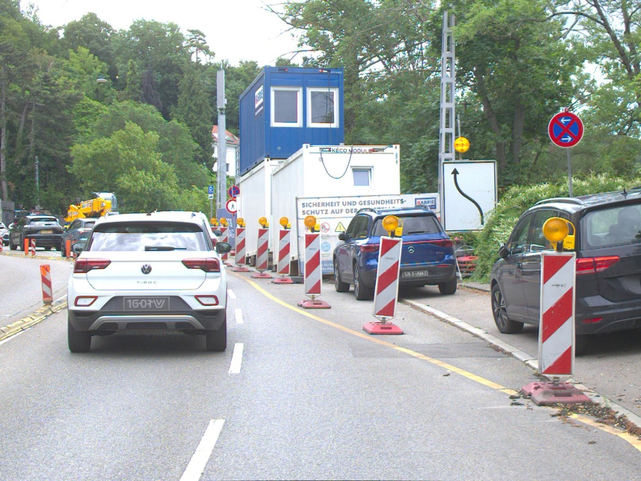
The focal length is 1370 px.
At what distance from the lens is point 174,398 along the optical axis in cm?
1158

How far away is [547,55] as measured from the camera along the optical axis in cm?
3694

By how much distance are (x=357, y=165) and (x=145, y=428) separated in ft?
80.1

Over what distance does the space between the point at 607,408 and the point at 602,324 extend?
2.80m

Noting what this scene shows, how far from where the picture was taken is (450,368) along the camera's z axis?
46.1 feet

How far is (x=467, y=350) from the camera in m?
15.7

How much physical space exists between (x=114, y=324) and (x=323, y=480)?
654cm

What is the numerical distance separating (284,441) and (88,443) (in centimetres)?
134

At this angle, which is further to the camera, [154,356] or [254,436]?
[154,356]

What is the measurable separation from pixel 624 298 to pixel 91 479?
17.2 feet

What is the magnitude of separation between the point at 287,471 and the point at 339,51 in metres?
44.7

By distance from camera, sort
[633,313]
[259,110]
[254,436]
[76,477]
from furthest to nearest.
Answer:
[259,110] → [633,313] → [254,436] → [76,477]

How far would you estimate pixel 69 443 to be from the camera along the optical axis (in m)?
9.41

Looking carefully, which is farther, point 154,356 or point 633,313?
point 154,356

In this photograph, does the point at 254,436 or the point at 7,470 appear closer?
the point at 7,470

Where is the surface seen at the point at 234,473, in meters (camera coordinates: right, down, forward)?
(-0.52, 1.42, 8.41)

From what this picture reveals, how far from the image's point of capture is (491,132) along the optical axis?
39.8 meters

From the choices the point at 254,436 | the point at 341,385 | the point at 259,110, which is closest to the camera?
the point at 254,436

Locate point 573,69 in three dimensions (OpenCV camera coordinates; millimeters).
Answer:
(7337, -4915, 39732)

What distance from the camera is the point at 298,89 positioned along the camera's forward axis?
1642 inches

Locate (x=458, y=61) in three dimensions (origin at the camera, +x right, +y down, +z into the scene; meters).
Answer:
(3.67, -4.74, 36.54)

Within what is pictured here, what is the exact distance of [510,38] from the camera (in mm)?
36952

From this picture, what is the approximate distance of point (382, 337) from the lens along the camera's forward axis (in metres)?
17.3
